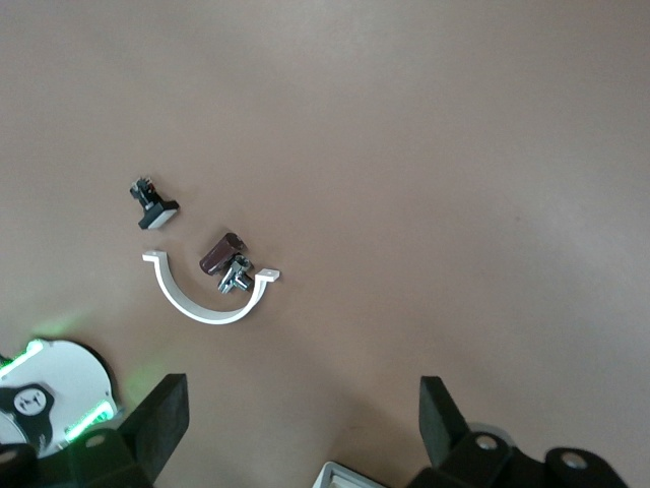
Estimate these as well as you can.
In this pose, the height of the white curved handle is 2.3 cm.
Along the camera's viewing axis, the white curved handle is 56.7 cm out.
